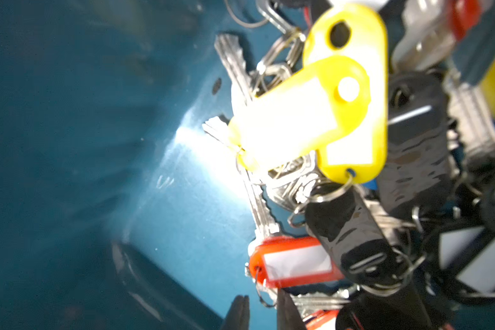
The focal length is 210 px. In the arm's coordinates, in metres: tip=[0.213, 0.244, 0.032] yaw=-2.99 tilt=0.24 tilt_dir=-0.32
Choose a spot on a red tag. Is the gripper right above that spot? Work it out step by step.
Red tag: pixel (293, 261)
Spot straight below the gripper: (269, 287)
Error right in the picture: about 0.010 m
Error up in the picture: about 0.016 m
Picture right, in the arm's axes = (cos(yaw), sin(yaw)) = (cos(-2.99), sin(-2.99)) = (-0.989, -0.151)
Picture up, in the arm's axes = (-sin(yaw), cos(yaw)) = (0.151, -0.989)
Move = error right * picture right + error up * picture up = 0.010 * (-0.989, -0.151) + 0.016 * (0.151, -0.989) = (-0.007, -0.017) m
New position = tip + move = (0.213, 0.244) + (-0.007, -0.017) = (0.206, 0.227) m
Distance to move = sqrt((-0.007)^2 + (-0.017)^2) = 0.018 m
Lined up (within 0.02 m)? 0.018 < 0.02, so yes
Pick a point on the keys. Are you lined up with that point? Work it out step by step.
Keys: pixel (290, 189)
Spot straight below the gripper: (269, 287)
Error right in the picture: about 0.007 m
Error up in the picture: about 0.047 m
Picture right, in the arm's axes = (cos(yaw), sin(yaw)) = (cos(-2.99), sin(-2.99)) = (-0.989, -0.151)
Picture up, in the arm's axes = (-sin(yaw), cos(yaw)) = (0.151, -0.989)
Move = error right * picture right + error up * picture up = 0.007 * (-0.989, -0.151) + 0.047 * (0.151, -0.989) = (0.000, -0.048) m
New position = tip + move = (0.213, 0.244) + (0.000, -0.048) = (0.213, 0.196) m
Distance to move = sqrt(0.000^2 + (-0.048)^2) = 0.048 m
Lined up (within 0.02 m)? 0.048 >= 0.02, so no
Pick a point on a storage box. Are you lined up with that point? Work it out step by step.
Storage box: pixel (61, 127)
Spot straight below the gripper: (269, 287)
Error right in the picture: about -0.047 m
Error up in the picture: about 0.074 m
Picture right, in the arm's axes = (cos(yaw), sin(yaw)) = (cos(-2.99), sin(-2.99)) = (-0.989, -0.151)
Picture up, in the arm's axes = (-sin(yaw), cos(yaw)) = (0.151, -0.989)
Move = error right * picture right + error up * picture up = -0.047 * (-0.989, -0.151) + 0.074 * (0.151, -0.989) = (0.058, -0.066) m
New position = tip + move = (0.213, 0.244) + (0.058, -0.066) = (0.271, 0.178) m
Distance to move = sqrt(0.058^2 + (-0.066)^2) = 0.088 m
Lined up (within 0.02 m)? 0.088 >= 0.02, so no
